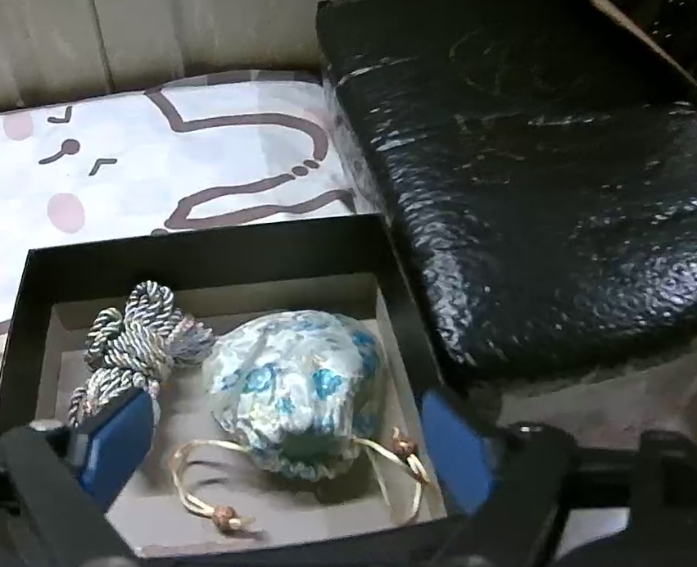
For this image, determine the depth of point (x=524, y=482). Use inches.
3.1
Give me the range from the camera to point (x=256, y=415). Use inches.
10.6
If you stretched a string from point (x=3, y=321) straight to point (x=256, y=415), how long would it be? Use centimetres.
19.8
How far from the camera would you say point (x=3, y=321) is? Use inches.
13.6
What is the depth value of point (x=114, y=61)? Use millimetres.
496
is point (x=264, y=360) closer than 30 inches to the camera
yes
